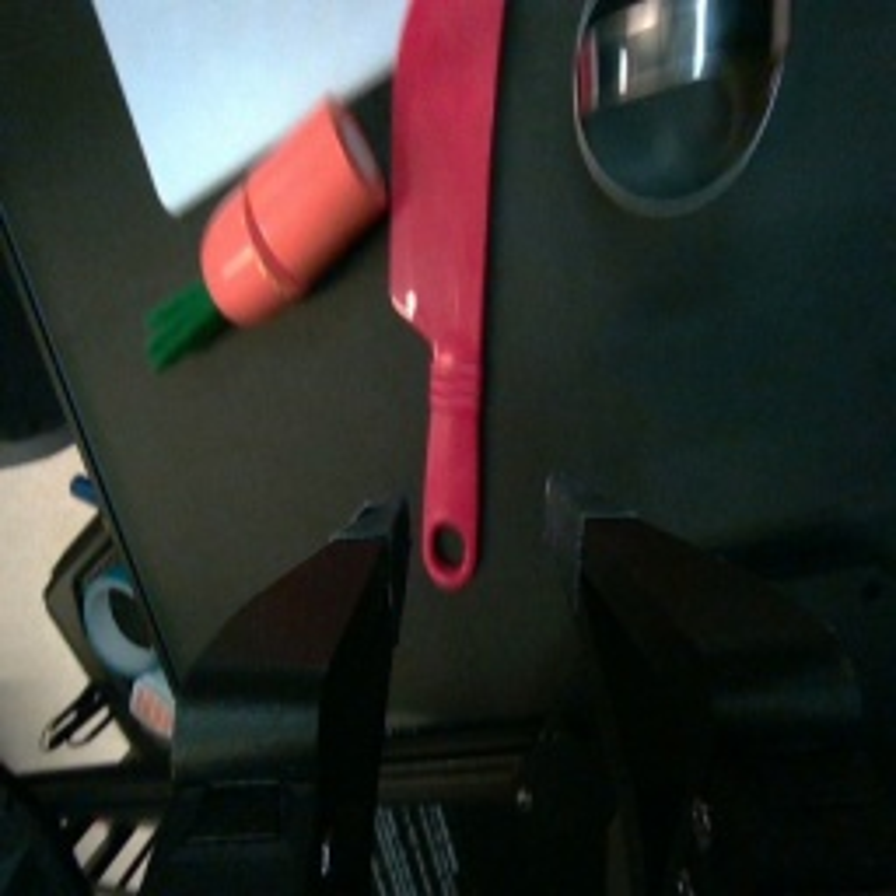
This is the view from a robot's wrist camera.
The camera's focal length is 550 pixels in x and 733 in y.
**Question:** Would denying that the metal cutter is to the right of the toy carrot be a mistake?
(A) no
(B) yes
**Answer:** B

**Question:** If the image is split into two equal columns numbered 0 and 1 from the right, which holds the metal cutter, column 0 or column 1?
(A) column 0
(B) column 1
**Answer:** A

